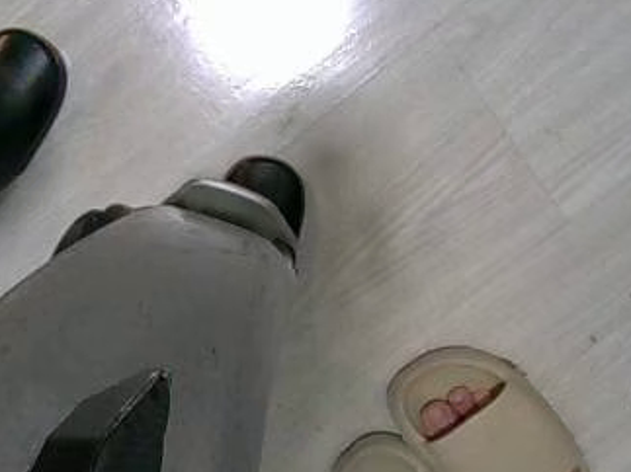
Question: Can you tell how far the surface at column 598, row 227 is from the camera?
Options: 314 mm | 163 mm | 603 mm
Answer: 603 mm

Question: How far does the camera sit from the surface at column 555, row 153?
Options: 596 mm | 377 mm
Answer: 596 mm

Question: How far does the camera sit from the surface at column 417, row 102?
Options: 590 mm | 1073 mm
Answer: 590 mm

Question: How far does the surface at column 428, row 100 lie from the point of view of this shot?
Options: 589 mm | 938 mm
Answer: 589 mm

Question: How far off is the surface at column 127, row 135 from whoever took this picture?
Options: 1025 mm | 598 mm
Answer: 598 mm

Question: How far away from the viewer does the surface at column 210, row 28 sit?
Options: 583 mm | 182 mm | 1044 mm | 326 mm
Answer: 583 mm

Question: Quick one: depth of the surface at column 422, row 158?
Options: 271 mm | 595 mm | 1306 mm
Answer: 595 mm

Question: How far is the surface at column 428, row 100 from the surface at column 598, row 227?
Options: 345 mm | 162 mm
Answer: 162 mm

